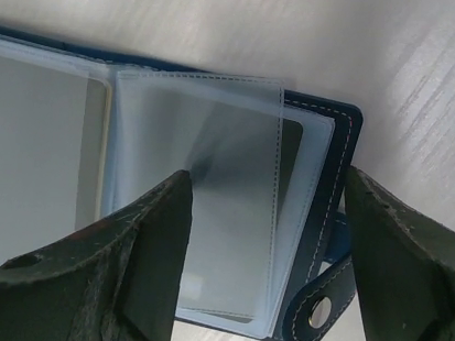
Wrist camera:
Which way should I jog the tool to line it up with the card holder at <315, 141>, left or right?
right
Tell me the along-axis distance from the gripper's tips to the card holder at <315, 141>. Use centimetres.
0.6
